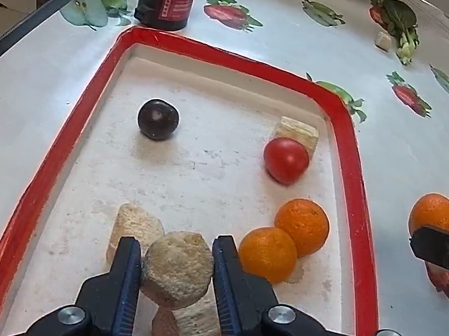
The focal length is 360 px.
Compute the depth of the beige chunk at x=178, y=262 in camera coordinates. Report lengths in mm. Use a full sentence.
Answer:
The depth of the beige chunk at x=178, y=262 is 112 mm.
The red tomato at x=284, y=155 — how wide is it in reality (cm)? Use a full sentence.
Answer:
The width of the red tomato at x=284, y=155 is 3.3 cm.
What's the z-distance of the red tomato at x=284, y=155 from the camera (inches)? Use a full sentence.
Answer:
The distance from the camera to the red tomato at x=284, y=155 is 9.5 in.
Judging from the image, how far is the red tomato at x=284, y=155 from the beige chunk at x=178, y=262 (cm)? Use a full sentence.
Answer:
The estimated distance from the beige chunk at x=178, y=262 to the red tomato at x=284, y=155 is 15.2 cm.
